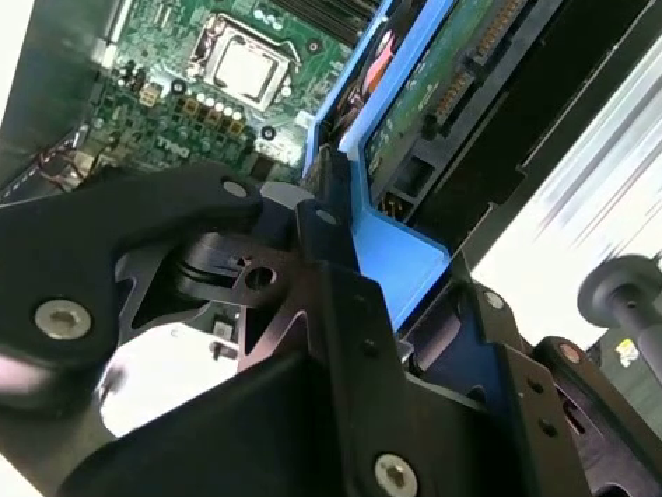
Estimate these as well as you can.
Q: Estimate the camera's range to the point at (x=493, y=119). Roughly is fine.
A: 13 cm
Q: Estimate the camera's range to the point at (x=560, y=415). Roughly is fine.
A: 9 cm
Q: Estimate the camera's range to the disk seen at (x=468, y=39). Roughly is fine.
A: 12 cm
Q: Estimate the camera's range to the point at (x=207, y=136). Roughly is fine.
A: 43 cm
